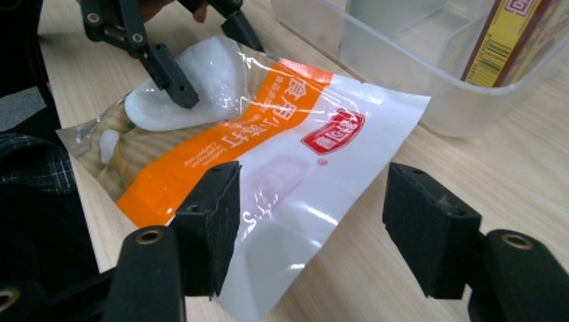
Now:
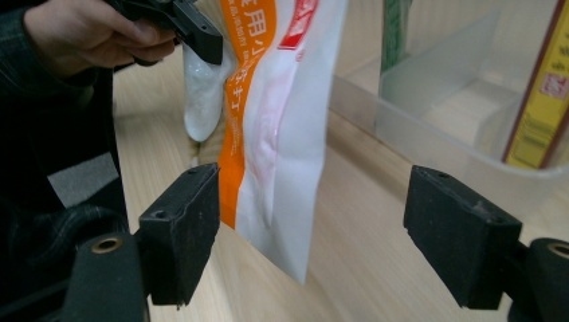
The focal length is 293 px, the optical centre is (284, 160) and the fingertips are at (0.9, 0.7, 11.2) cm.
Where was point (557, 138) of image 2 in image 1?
[511, 62]
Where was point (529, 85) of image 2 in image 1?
[495, 2]
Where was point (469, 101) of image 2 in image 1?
[431, 30]
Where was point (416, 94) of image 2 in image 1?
[383, 17]
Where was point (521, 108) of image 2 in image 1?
[485, 27]
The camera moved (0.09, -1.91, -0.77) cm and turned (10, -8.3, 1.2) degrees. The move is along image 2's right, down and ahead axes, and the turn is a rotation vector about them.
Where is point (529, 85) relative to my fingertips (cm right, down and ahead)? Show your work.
In image 1: (495, 2)
Lens distortion: small
Corrected for the turn = (495, 2) rotated by (-10, 8.3, -1.2) degrees = (543, 44)
Disparity in y = 44 - 85 = -41 px
Pixels from centre = 44 - 160 = -116 px
Depth = (focal length * move down - pixels from centre * move ahead) / disparity = (293 * (-1.91) - (-116) * (-0.77)) / (-41) = (-559.63 - 89.32) / (-41) = -648.95 / (-41) = 15.8 cm
Right of the camera: about 13.4 cm
Down from the camera: about -4.1 cm
Offset = (right, down, depth) - fingertips = (13.4, -4.1, 15.8) - (0.9, 0.7, 11.2) = (12.5, -4.8, 4.6) cm
Between the fingers? no
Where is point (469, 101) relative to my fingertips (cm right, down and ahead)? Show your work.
In image 1: (431, 30)
Lens distortion: small
Corrected for the turn = (431, 30) rotated by (-10, 8.3, -1.2) degrees = (475, 76)
Disparity in y = 76 - 101 = -25 px
Pixels from centre = 76 - 160 = -84 px
Depth = (focal length * move down - pixels from centre * move ahead) / disparity = (293 * (-1.91) - (-84) * (-0.77)) / (-25) = (-559.63 - 64.68) / (-25) = -624.31 / (-25) = 25.0 cm
Right of the camera: about 16.0 cm
Down from the camera: about -5.1 cm
Offset = (right, down, depth) - fingertips = (16.0, -5.1, 25.0) - (0.9, 0.7, 11.2) = (15.1, -5.8, 13.8) cm
Between the fingers? no
